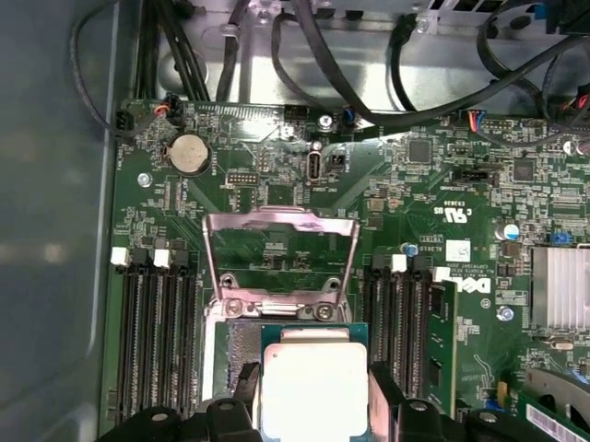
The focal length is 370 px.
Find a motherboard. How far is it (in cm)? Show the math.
Pixel: (462, 220)
Edge pixels: (112, 267), (583, 267)
Apparent span = 583 - 112 = 471 px
True span ≈ 23.8 cm
Distance from the camera = focal length * true span / apparent span = 370 * 23.8 / 471 = 18.7 cm
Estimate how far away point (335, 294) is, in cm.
18.4
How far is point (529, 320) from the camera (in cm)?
19.5
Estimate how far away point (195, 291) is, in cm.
19.0
